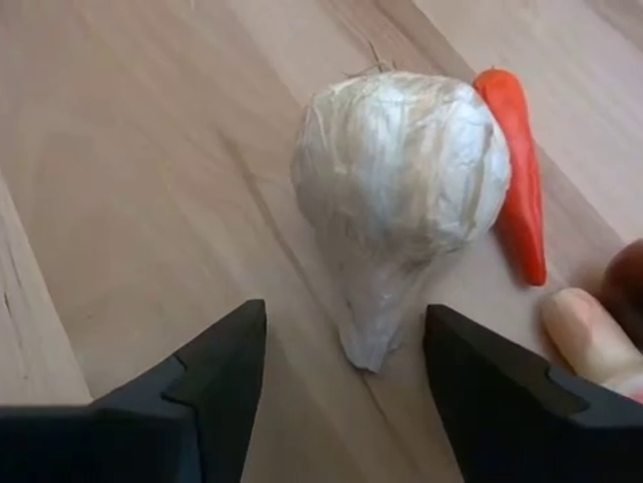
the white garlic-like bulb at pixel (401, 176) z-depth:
70 millimeters
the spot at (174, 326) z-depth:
112 millimeters
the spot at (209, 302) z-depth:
112 millimeters
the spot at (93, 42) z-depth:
136 millimeters
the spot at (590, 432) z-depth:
54 millimeters
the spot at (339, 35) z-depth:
125 millimeters
